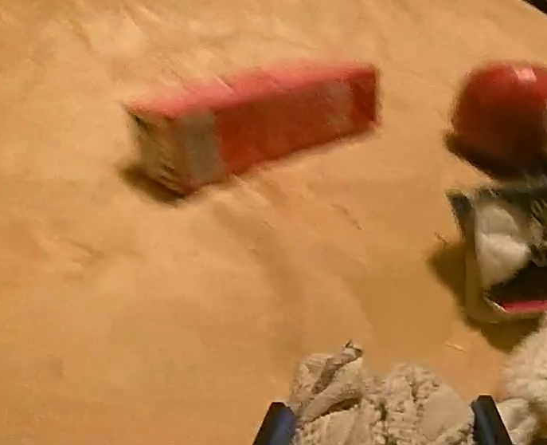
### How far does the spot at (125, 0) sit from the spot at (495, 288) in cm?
50.6 centimeters

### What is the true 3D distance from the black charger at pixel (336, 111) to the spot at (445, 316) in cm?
I'd need a view that shows the black charger, and this one doesn't.

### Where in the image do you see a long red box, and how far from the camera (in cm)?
(259, 126), 23.8 centimeters

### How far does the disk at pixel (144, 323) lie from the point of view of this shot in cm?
The camera can't see the disk from here.

